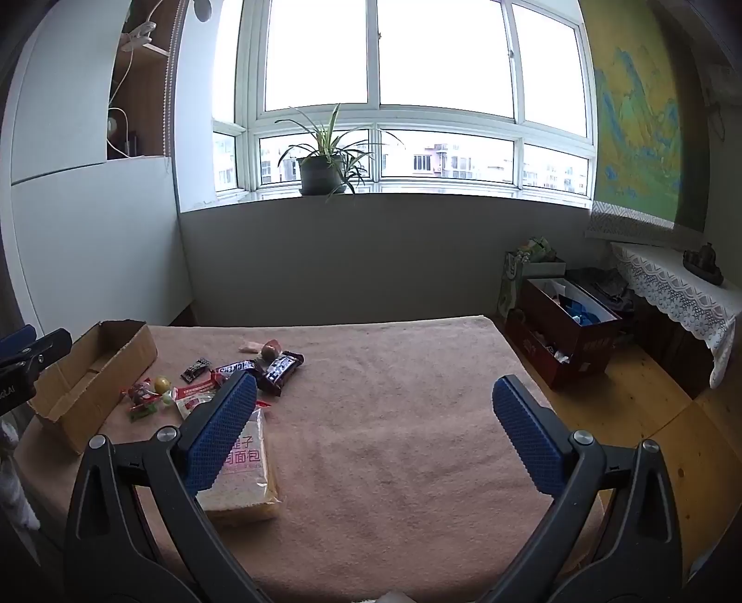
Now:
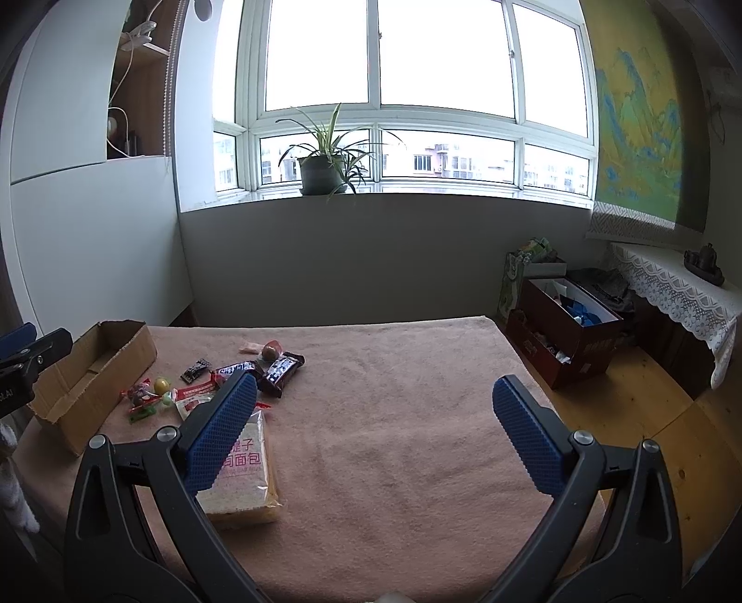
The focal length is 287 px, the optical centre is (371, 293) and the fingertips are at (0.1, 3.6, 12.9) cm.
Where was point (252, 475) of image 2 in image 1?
[251, 472]
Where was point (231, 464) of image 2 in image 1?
[230, 461]
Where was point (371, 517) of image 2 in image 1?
[369, 514]
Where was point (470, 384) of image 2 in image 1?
[468, 382]
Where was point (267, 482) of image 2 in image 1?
[267, 479]
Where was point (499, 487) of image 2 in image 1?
[496, 484]
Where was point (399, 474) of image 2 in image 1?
[397, 471]
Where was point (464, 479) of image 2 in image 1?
[462, 476]
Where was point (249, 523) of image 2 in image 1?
[249, 520]
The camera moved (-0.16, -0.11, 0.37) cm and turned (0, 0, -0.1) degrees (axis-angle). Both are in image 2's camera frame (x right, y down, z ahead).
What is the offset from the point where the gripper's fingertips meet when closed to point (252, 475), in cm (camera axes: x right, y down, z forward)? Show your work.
Match in image 1: (251, 472)
Lens distortion: too large to triangulate
Depth by eye ≈ 18.6 cm
Right of the camera ≈ -9.8 cm
Down from the camera ≈ 15.0 cm
From the fingertips = (right, down, depth) - fingertips = (-9.8, 15.0, 18.6) - (0.1, 3.6, 12.9) = (-9.9, 11.4, 5.7) cm
Is that point where the fingertips would close? no
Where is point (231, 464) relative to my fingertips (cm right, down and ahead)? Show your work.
Match in image 1: (230, 461)
Lens distortion: too large to triangulate
Depth by eye ≈ 19.1 cm
Right of the camera ≈ -12.0 cm
Down from the camera ≈ 14.6 cm
From the fingertips = (right, down, depth) - fingertips = (-12.0, 14.6, 19.1) - (0.1, 3.6, 12.9) = (-12.1, 11.0, 6.2) cm
Is that point where the fingertips would close? no
